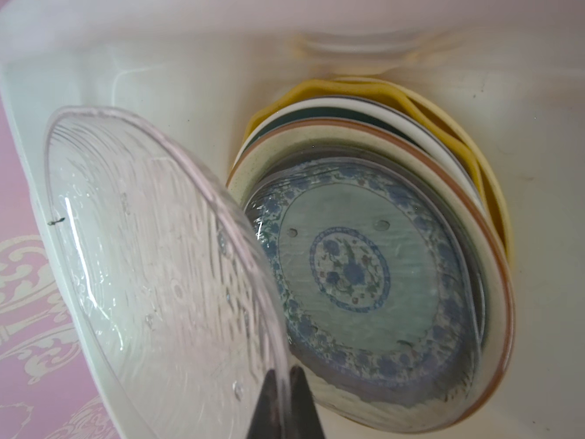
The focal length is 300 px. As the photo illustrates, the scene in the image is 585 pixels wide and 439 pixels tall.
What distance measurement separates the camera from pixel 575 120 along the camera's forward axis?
14.2 centimetres

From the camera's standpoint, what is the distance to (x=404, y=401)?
17.5 cm

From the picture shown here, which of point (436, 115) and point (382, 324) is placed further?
point (382, 324)

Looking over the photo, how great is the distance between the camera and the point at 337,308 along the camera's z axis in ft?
0.660

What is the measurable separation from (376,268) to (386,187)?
0.158 feet

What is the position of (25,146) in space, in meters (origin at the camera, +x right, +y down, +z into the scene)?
(-0.143, -0.037, 0.153)

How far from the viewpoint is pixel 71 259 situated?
17.6 centimetres

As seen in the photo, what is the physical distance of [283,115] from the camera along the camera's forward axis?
0.543 feet

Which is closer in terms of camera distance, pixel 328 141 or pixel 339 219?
pixel 328 141

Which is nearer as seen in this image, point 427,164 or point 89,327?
point 427,164

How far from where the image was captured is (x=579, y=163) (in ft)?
0.474

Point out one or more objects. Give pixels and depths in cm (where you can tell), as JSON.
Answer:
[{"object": "clear glass plate", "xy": [155, 275]}, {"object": "cream plate", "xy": [486, 238], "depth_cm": 12.2}, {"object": "blue-patterned plate", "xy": [350, 271], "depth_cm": 18.6}]

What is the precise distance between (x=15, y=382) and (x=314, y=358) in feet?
0.922

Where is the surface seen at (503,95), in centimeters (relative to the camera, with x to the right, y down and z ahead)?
(10.9, -6.0, 15.6)

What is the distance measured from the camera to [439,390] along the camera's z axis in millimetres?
160

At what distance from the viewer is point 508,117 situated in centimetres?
15.7

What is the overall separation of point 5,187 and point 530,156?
296mm

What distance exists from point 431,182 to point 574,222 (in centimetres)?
8.5
